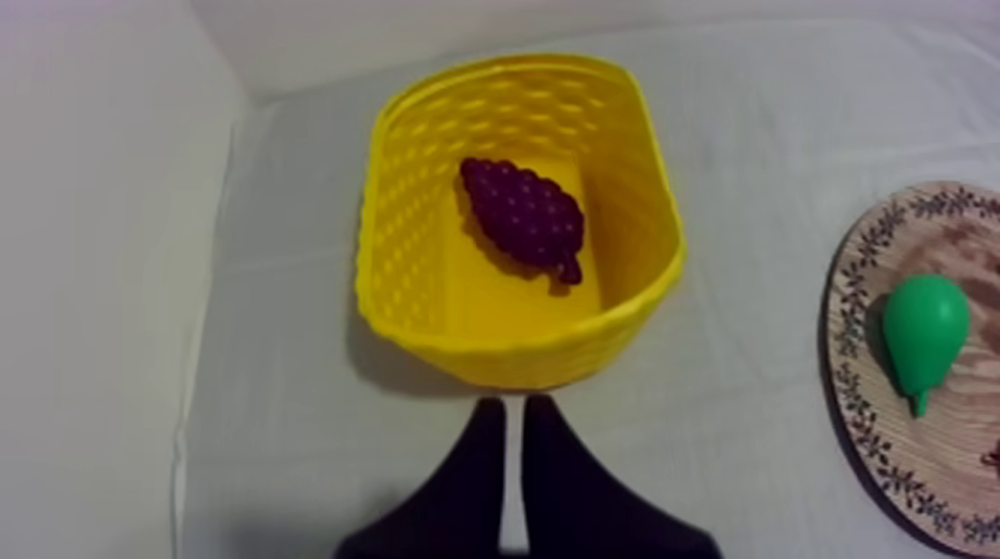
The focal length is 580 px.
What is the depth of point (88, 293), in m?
0.36
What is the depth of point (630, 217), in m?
0.40
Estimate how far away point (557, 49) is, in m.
0.58
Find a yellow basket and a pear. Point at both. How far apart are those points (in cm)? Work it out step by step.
Yellow basket: at (625, 320), depth ≈ 30.1 cm
Pear: at (924, 330), depth ≈ 31.0 cm
Offset across the image ≈ 22.0 cm
Depth offset = 31.0 − 30.1 = 0.9 cm
Straight-line distance = √(offset across the image² + depth offset²) = √(22.0² + 0.9²) = 22.0 cm
